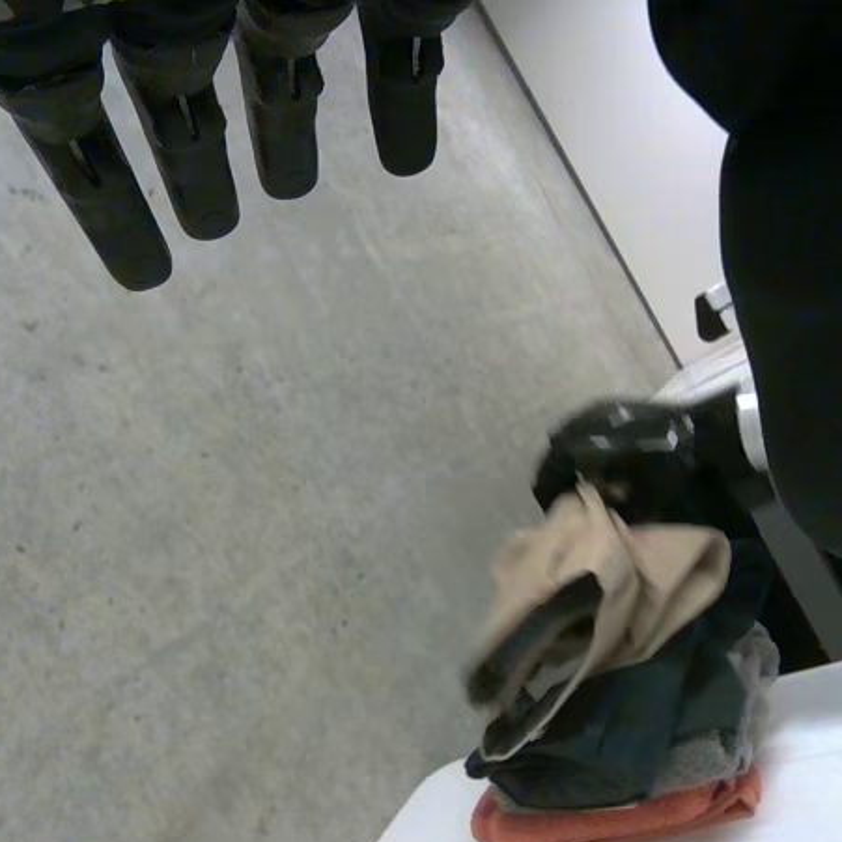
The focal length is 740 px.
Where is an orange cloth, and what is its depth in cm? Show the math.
Location: (611, 826)
Endpoints: (473, 834), (752, 812)
Apparent size = sqrt((752 - 473)^2 + (834 - 812)^2) = 280 px
Physical size: about 22.2 cm
Distance = focal length * physical size / apparent size = 740 * 22.2 / 280 = 58.7 cm
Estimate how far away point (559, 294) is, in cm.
200.6
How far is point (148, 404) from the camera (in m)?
0.81
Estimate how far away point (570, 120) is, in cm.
250.0
